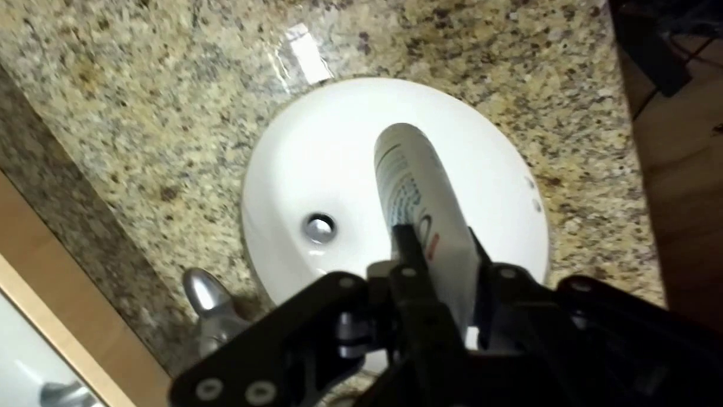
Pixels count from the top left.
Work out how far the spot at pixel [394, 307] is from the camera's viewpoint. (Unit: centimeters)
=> around 11.3 cm
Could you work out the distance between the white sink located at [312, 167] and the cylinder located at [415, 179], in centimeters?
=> around 29.9 cm
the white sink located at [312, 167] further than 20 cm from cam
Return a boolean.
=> true
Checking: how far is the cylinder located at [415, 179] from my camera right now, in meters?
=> around 0.173 m
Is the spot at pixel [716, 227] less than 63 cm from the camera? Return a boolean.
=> false
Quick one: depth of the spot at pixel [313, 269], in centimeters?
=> around 52.3 cm
